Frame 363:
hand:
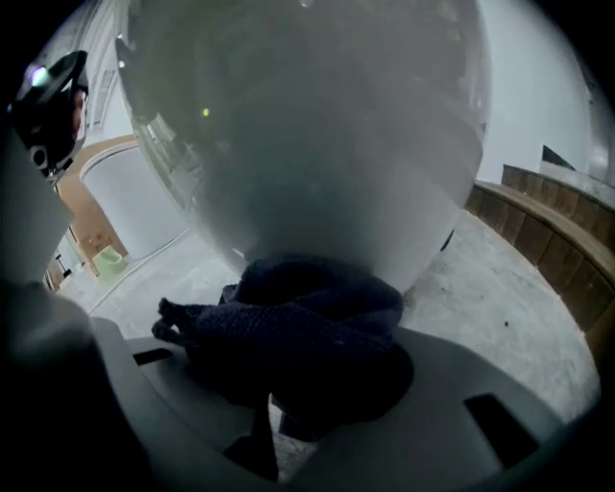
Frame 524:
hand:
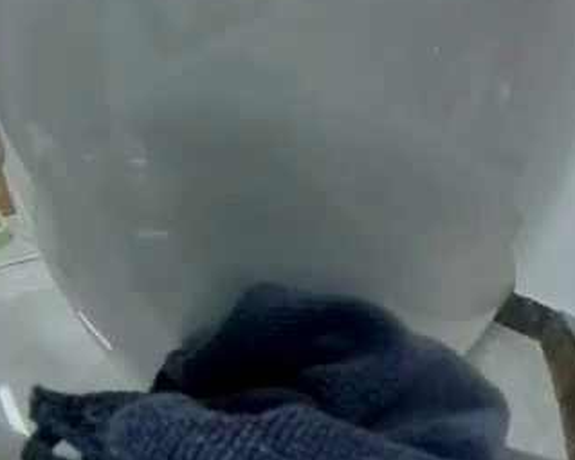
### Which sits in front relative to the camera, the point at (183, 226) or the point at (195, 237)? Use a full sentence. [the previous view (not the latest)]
Of the point at (183, 226) and the point at (195, 237), the shallower in depth is the point at (195, 237).

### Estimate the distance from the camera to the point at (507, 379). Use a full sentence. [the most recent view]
The camera is separated from the point at (507, 379) by 0.363 meters.

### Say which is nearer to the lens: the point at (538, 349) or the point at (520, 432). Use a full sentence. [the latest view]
In the depth comparison of the point at (538, 349) and the point at (520, 432), the closer one is the point at (520, 432).

